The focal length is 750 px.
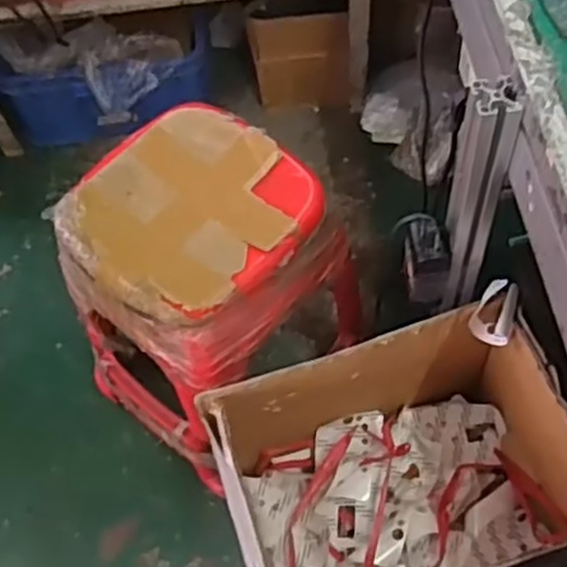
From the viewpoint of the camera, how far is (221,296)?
85.5cm

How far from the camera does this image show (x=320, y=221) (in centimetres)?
92.0

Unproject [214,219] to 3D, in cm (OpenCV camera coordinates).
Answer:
(-8.1, -7.6, 91.0)

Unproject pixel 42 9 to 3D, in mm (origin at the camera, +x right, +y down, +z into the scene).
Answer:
(-405, -463, 1299)

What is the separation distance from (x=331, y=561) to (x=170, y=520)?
1.084 ft

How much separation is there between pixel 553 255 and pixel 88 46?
1.085 metres

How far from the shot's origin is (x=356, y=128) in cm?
158.4

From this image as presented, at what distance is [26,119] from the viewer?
1548 mm

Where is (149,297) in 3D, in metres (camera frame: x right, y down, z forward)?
(-0.150, 0.016, 0.857)

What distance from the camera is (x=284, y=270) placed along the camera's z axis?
0.898 metres

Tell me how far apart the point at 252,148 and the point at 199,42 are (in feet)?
2.162

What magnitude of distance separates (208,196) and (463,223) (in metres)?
0.321

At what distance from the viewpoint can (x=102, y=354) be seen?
1.167 m

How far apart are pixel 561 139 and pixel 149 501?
88.7 centimetres

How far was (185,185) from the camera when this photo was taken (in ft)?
3.080

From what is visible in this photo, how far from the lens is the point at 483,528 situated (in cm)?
95.0

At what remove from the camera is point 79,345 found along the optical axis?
135.2 centimetres

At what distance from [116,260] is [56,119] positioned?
82.2 centimetres
